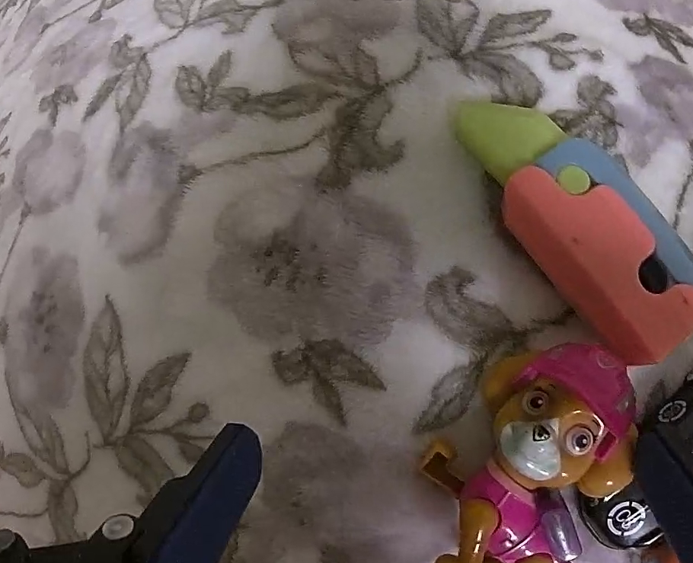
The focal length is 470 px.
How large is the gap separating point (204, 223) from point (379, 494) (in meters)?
0.113

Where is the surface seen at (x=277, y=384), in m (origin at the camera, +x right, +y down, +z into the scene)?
(-0.023, 0.033, 0.151)

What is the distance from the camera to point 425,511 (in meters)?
0.132

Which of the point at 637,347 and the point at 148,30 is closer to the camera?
the point at 637,347

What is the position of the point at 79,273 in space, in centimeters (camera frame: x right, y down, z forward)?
(-11.8, -0.5, 18.0)

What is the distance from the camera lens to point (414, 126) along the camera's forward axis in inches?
6.28

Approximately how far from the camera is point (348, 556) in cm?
13.3

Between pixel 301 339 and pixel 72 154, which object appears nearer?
pixel 301 339

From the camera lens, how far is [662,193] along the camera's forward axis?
135mm

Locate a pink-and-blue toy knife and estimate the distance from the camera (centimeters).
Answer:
[588, 239], 11.9 centimeters

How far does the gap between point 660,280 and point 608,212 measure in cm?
2.6

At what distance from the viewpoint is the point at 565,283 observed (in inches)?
4.87

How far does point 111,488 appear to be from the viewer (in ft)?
0.517

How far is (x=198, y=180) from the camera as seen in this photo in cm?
17.4

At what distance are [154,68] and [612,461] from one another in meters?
0.241

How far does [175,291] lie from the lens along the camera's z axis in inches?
6.55

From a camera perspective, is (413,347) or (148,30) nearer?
(413,347)

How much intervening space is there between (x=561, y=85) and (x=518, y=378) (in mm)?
112
